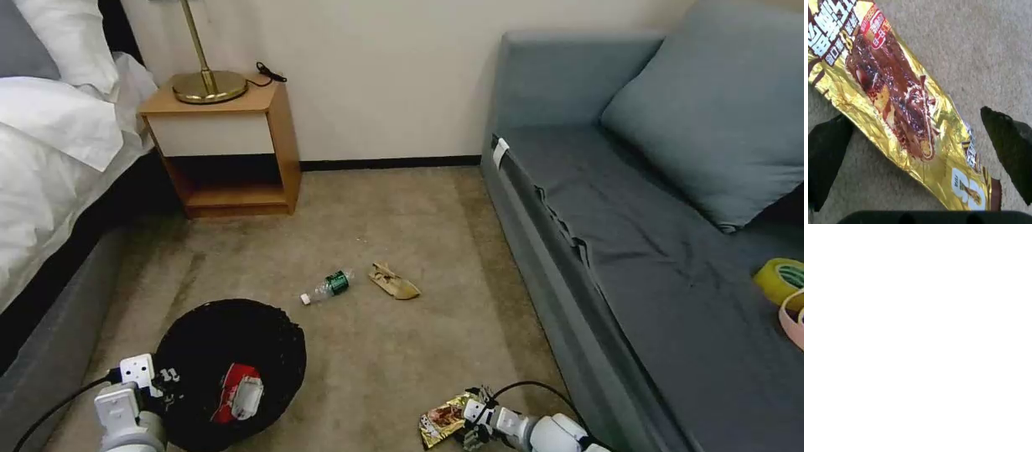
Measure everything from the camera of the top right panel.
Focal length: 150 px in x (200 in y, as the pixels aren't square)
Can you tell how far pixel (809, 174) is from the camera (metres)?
0.065 metres.

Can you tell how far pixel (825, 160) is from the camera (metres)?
0.076 metres.

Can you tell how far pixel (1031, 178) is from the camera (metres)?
0.083 metres.

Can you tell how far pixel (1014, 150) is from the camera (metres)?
0.094 metres.

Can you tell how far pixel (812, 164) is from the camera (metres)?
0.066 metres.

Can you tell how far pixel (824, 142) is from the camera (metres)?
0.076 metres.

